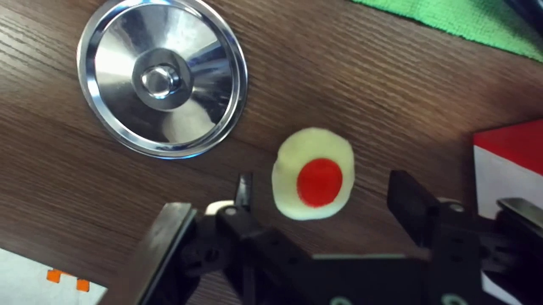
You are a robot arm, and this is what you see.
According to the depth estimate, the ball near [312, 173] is 7.0 inches from the camera.
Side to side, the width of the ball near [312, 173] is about 1.9 inches.
